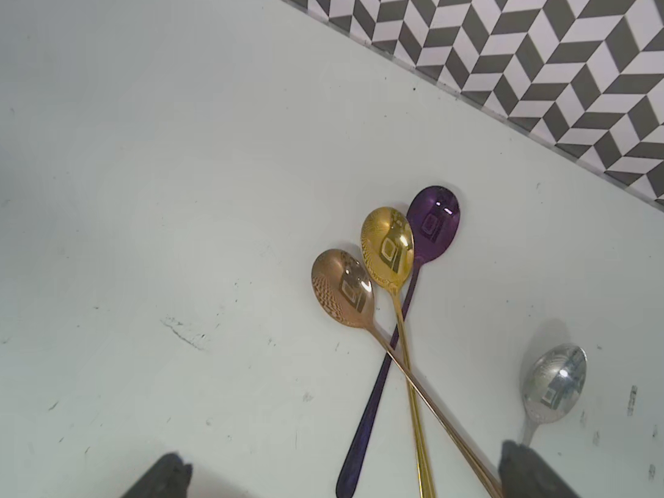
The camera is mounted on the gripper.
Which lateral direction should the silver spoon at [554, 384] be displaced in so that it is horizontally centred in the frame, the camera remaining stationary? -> left
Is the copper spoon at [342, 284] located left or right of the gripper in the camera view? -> right
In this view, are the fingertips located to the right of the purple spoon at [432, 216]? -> no
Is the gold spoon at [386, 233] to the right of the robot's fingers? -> yes
